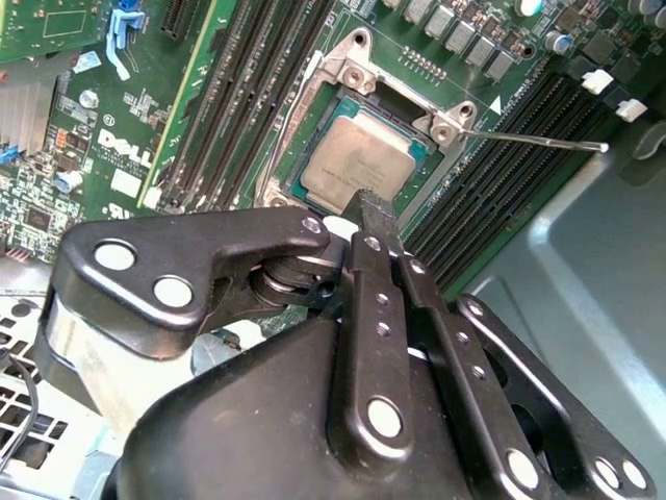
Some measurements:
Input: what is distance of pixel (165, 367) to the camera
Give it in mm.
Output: 68
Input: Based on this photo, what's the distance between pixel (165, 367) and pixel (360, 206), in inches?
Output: 3.7
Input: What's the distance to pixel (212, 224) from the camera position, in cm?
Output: 9.1
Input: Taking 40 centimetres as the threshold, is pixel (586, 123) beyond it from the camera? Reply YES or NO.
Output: NO
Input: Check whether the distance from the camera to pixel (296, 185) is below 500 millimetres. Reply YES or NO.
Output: YES
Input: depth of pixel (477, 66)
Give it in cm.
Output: 16.5
